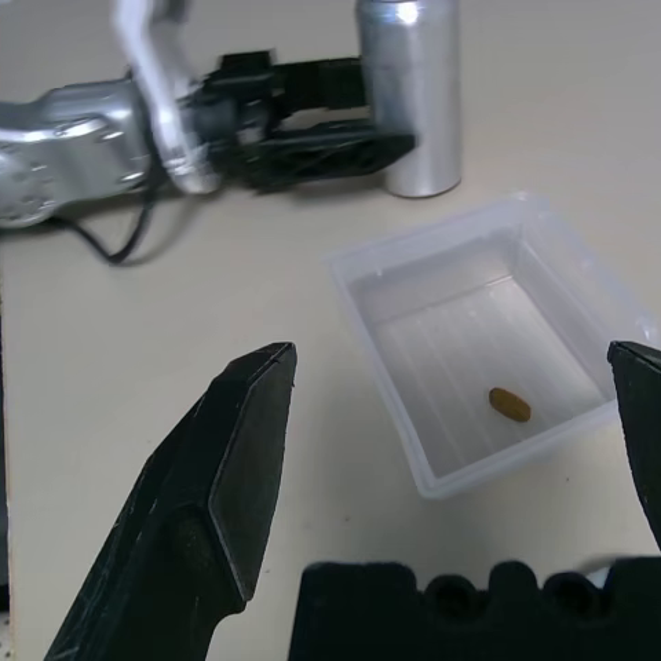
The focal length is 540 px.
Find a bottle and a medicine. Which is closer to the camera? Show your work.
Bottle: pixel (409, 40), depth ≈ 26.2 cm
Medicine: pixel (507, 402), depth ≈ 22.0 cm
Depths: 22.0 < 26.2
Closer: medicine
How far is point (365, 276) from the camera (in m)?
0.250
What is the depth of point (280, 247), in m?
0.307
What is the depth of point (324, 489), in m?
0.210
